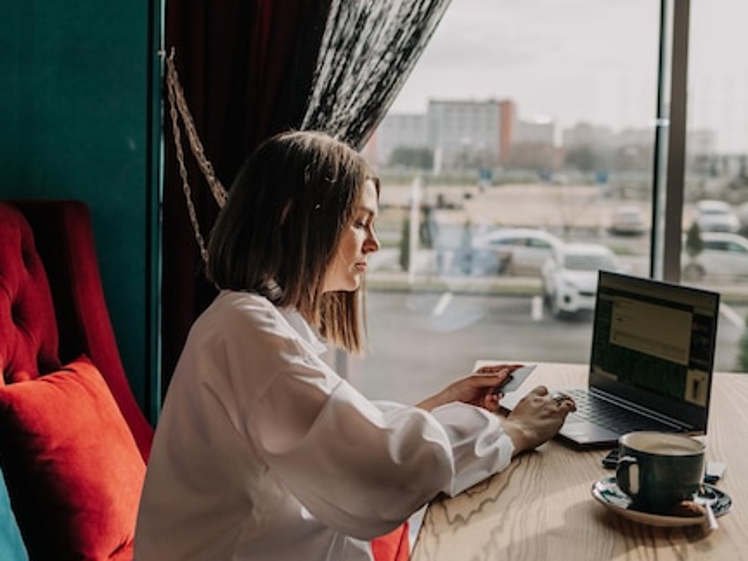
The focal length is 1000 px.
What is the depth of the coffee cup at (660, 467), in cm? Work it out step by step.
Endpoints: (615, 472), (704, 472)
Physical span ~ 9.8 cm
Span in the image = 704 - 615 = 89 px
Distance from the camera = focal length * physical span / span in the image = 1000 * 9.8 / 89 = 110.1 cm
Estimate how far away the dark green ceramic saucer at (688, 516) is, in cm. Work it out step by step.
Endpoints: (591, 494), (732, 505)
Physical span ~ 16.3 cm
Span in the image = sqrt((732 - 591)**2 + (505 - 494)**2) = 141 px
Distance from the camera = focal length * physical span / span in the image = 1000 * 16.3 / 141 = 115.6 cm
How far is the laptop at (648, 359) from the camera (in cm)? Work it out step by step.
Endpoints: (607, 270), (607, 448)
Physical span ~ 29.2 cm
Span in the image = 448 - 270 = 178 px
Distance from the camera = focal length * physical span / span in the image = 1000 * 29.2 / 178 = 164.0 cm
